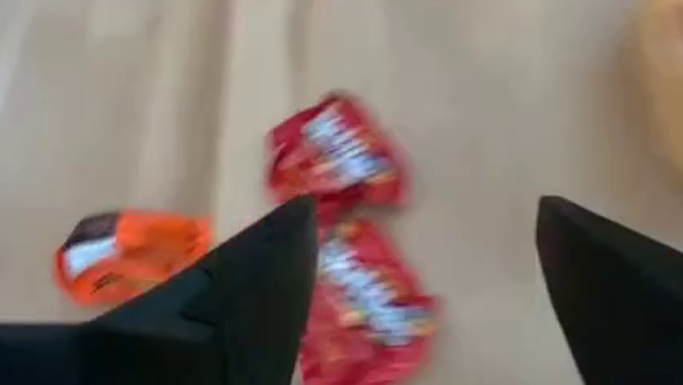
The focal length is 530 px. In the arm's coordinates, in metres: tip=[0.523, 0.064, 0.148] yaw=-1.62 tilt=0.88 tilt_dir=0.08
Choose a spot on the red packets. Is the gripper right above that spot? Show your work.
Red packets: pixel (331, 158)
Going straight down, the gripper lands at: (455, 324)
Offset right in the picture ≈ -0.053 m
Offset up in the picture ≈ 0.072 m
Picture right, in the arm's axes = (cos(yaw), sin(yaw)) = (cos(-1.62), sin(-1.62)) = (-0.049, -0.999)
Picture up, in the arm's axes = (-sin(yaw), cos(yaw)) = (0.999, -0.049)
Move = offset right · picture right + offset up · picture up = -0.053 · (-0.049, -0.999) + 0.072 · (0.999, -0.049) = (0.075, 0.049) m
New position = tip + move = (0.523, 0.064) + (0.075, 0.049) = (0.598, 0.113) m
Length of the move = √(0.075² + 0.049²) = 0.090 m
Lined up (within 0.02 m)? 0.090 ≥ 0.02, so no
